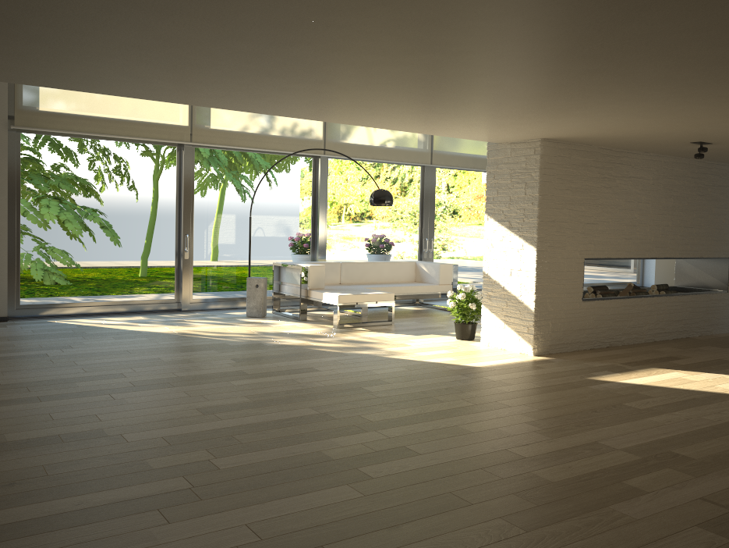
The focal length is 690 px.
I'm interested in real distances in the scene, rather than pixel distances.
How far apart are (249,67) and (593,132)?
10.5 feet

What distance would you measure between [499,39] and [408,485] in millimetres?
1982

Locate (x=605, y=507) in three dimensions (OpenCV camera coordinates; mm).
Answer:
(993, 962, 2855)

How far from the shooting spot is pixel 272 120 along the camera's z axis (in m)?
9.03

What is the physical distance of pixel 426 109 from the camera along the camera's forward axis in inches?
188

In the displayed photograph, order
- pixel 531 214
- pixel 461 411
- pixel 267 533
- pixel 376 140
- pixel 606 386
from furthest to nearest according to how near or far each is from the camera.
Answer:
1. pixel 376 140
2. pixel 531 214
3. pixel 606 386
4. pixel 461 411
5. pixel 267 533

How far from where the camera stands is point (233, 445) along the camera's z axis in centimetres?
356

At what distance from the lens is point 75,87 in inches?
171

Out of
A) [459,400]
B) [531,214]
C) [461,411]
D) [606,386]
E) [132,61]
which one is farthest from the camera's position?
[531,214]

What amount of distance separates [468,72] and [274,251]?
6.06 meters

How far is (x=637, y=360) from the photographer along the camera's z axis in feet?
20.2

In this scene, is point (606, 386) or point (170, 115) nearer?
point (606, 386)

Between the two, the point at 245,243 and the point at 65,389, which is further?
the point at 245,243

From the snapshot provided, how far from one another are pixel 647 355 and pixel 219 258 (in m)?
5.25

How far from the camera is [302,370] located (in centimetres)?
540

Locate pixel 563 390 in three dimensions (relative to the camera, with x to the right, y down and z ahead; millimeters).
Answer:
(1416, 829, 4917)

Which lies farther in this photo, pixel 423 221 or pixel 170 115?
pixel 423 221

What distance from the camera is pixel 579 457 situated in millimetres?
3487

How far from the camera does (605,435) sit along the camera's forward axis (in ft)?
12.7

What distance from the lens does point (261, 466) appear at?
10.7 ft

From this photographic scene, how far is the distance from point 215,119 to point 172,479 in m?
6.30

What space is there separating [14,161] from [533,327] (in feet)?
19.0

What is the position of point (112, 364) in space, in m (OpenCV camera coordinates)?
(-1.96, 0.71, 5.44)
